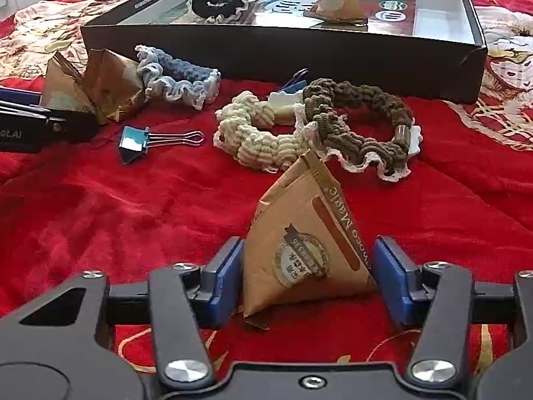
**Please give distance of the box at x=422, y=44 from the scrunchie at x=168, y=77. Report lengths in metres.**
0.16m.

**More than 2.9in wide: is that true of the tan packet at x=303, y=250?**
Nope.

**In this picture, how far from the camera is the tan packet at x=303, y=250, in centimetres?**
12cm.

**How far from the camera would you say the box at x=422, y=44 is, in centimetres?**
25cm.

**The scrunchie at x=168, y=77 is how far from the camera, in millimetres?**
260mm.

